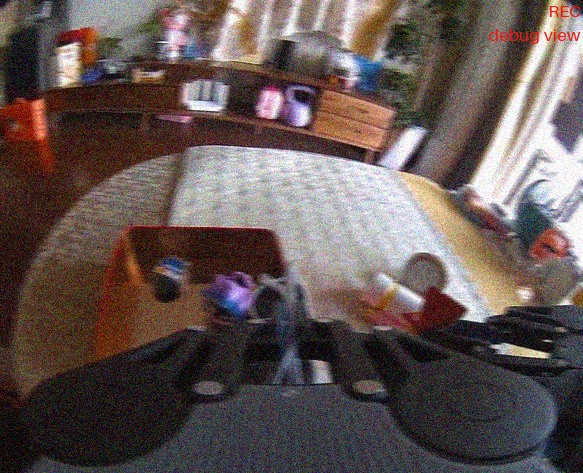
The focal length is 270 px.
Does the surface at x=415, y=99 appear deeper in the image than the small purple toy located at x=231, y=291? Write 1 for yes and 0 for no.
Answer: 1
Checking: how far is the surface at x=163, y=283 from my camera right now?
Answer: 28 centimetres.
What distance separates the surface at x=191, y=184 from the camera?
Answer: 44 centimetres.
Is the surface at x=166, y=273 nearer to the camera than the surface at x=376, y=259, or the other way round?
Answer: The surface at x=166, y=273.
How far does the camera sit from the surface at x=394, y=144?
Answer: 170 centimetres.
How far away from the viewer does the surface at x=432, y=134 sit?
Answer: 168 centimetres.
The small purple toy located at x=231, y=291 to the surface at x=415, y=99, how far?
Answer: 192 centimetres.
